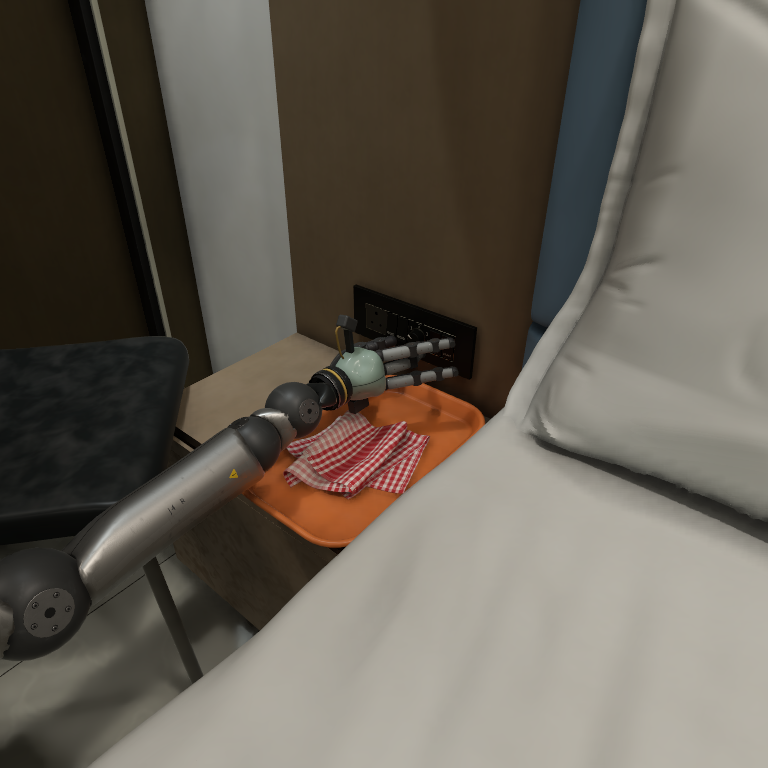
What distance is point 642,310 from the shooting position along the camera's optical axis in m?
0.511

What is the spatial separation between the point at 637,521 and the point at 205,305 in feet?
3.921

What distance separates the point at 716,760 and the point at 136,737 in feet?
1.130

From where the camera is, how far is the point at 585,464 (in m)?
0.558

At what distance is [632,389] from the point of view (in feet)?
1.673

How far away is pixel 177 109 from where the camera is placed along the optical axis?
118.6 centimetres

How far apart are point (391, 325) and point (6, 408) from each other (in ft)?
2.012

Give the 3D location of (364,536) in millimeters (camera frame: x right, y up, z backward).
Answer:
(-16, -127, -486)

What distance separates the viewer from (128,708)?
95.3cm

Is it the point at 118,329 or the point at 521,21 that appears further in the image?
the point at 118,329

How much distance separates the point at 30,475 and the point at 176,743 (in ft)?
1.759

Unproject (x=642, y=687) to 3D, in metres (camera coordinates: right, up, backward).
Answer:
(0.166, -0.195, -0.375)

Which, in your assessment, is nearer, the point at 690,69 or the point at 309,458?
the point at 690,69

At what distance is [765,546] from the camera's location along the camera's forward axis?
0.476 m

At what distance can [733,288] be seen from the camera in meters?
0.451

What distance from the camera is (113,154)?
1.181 metres

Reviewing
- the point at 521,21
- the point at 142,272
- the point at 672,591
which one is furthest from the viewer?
the point at 142,272

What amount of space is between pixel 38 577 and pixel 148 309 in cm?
95.7

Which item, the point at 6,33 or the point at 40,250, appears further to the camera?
the point at 40,250

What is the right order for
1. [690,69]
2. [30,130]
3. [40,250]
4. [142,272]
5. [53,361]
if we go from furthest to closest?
[142,272] > [40,250] > [30,130] > [53,361] > [690,69]

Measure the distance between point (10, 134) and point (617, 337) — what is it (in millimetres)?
1119

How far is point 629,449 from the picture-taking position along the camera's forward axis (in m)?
0.520

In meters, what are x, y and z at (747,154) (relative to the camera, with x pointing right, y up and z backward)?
(0.277, 0.175, -0.445)
